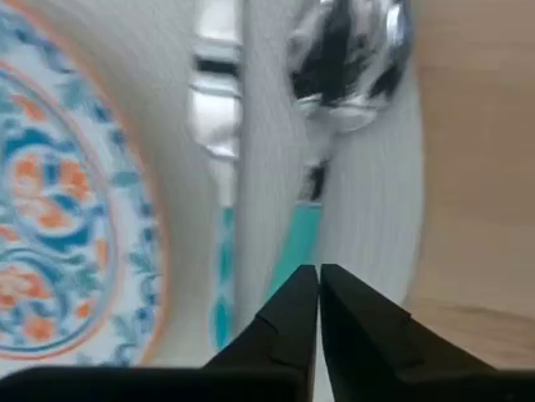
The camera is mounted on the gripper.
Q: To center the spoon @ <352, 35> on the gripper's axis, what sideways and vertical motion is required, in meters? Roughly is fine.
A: right by 0.01, then up by 0.06
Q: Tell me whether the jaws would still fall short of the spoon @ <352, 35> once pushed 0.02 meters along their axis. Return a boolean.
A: true
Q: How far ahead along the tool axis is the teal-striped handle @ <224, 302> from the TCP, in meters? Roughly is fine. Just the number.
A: 0.05
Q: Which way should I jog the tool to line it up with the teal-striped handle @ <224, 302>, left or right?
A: left
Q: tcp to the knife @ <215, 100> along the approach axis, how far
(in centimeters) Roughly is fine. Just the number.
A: 6
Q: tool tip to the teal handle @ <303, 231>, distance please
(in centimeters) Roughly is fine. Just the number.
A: 5
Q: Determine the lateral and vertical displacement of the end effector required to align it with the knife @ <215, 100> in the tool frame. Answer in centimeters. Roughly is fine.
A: left by 3, then up by 4
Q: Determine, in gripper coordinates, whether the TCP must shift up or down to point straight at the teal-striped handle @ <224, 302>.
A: down
